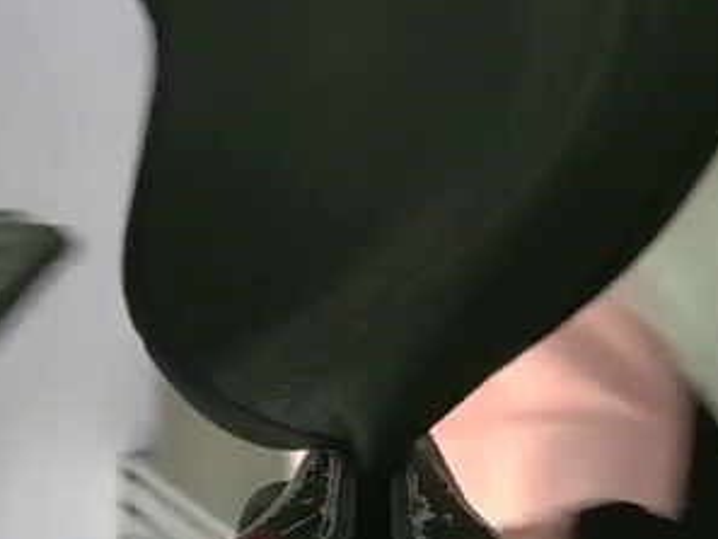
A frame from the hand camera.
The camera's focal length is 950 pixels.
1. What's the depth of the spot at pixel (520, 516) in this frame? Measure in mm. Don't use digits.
two hundred thirty-one millimetres
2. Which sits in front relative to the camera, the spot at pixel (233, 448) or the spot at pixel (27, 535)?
the spot at pixel (233, 448)
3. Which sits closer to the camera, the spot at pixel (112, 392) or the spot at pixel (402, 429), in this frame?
the spot at pixel (402, 429)
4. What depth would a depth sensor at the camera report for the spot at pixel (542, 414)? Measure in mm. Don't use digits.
two hundred twenty-seven millimetres
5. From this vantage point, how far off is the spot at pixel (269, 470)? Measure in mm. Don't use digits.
six hundred ten millimetres
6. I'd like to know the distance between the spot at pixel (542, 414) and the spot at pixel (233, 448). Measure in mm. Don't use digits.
four hundred forty-nine millimetres
